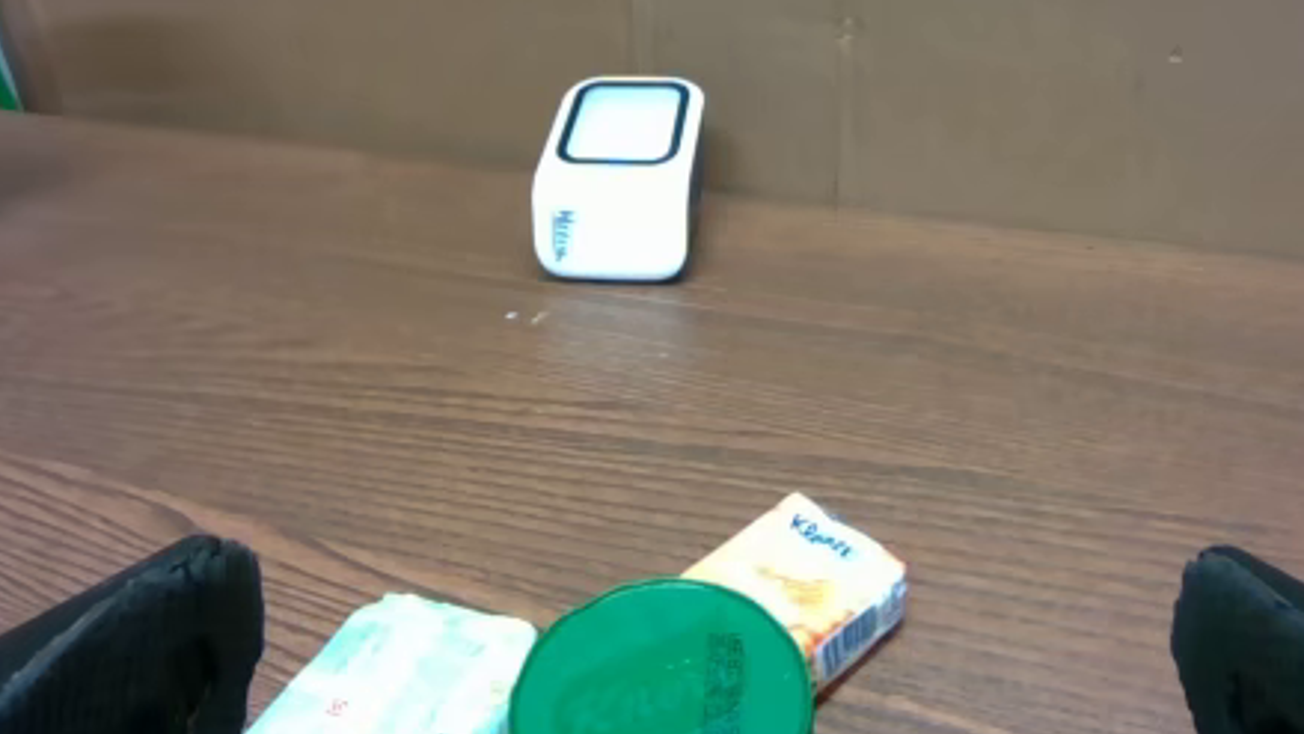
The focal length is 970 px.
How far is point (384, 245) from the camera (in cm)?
61.3
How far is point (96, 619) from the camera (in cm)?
7.3
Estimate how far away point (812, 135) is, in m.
0.643
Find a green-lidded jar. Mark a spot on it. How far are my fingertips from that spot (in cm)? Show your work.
Where the fingertips would meet: pixel (716, 590), depth: about 9.5 cm
Green-lidded jar: pixel (663, 690), depth: about 20.6 cm
Ahead = object depth - fingertip depth = 20.6 - 9.5 = 11.1 cm
Right of the fingertips: about -1.2 cm
Down from the fingertips: about 6.2 cm
Total distance = sqrt(ahead^2 + right^2 + down^2) = sqrt(11.1^2 + (-1.2)^2 + 6.2^2) = 12.8 cm
